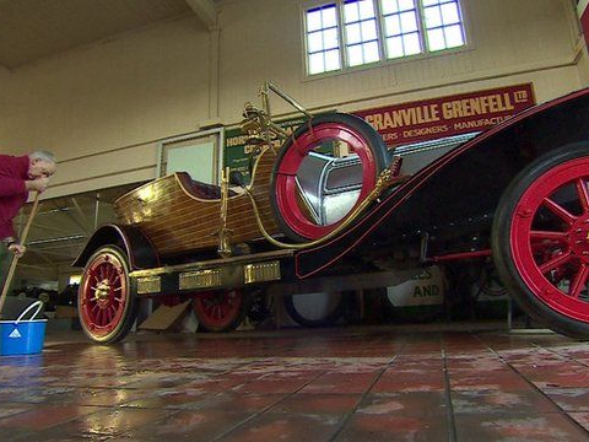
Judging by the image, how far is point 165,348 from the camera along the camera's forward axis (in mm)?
2654

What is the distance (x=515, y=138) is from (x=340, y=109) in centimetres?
461

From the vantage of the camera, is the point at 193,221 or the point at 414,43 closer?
the point at 193,221

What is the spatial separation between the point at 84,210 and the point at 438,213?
8.66m

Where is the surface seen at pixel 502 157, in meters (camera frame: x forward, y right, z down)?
(1.90, 1.00, -0.30)

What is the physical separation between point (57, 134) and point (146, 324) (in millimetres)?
5491

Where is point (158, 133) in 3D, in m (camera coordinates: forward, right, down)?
(7.46, -2.40, -1.56)

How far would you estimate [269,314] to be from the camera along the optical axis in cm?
467

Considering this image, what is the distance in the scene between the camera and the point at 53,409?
98 cm

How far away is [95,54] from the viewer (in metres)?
8.59

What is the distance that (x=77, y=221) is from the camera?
30.9 ft

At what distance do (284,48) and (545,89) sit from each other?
4.07m

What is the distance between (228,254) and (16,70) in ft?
31.2

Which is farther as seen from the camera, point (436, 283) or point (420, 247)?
point (436, 283)

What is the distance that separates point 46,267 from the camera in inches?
456

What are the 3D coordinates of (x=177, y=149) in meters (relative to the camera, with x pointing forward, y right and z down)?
(7.09, -1.98, -1.22)

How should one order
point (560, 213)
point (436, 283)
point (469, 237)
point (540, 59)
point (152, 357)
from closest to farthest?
point (560, 213), point (152, 357), point (469, 237), point (436, 283), point (540, 59)

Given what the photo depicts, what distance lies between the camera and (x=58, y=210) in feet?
29.4

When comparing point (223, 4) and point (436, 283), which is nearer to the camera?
point (436, 283)

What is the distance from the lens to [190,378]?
1.31m

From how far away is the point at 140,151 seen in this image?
7553mm

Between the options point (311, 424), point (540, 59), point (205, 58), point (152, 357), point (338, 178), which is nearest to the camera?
point (311, 424)

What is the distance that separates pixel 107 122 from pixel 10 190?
600cm
